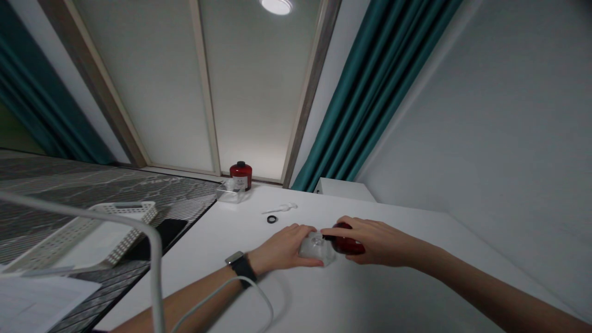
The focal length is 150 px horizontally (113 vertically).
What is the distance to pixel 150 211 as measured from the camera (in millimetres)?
564

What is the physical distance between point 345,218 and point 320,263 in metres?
0.126

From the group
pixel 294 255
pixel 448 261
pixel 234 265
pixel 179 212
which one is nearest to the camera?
pixel 448 261

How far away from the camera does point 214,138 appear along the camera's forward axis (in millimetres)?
1490

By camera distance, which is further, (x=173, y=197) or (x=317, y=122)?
(x=317, y=122)

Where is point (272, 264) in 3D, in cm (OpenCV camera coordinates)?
(-4.3, 23.6, 26.9)

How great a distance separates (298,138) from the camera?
4.167ft

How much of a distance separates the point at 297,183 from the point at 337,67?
121.0 centimetres

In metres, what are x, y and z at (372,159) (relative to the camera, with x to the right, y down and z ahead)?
(0.672, -0.103, 1.276)

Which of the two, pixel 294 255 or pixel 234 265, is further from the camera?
pixel 294 255

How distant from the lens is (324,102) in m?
0.988

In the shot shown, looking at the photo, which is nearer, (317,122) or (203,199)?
(203,199)

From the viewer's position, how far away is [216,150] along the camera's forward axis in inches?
63.09

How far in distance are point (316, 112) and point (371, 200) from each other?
38.82 inches

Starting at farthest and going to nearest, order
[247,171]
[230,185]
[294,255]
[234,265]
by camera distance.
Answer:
1. [247,171]
2. [230,185]
3. [294,255]
4. [234,265]

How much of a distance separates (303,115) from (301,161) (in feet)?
1.671

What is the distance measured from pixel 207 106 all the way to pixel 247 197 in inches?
49.57

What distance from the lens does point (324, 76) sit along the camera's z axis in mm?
939

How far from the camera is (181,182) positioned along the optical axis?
824mm

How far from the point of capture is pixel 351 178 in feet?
4.511

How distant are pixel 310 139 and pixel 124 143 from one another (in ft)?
6.548

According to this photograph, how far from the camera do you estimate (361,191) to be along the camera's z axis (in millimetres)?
1218

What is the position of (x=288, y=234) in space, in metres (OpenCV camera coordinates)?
(-0.017, 0.200, 0.333)
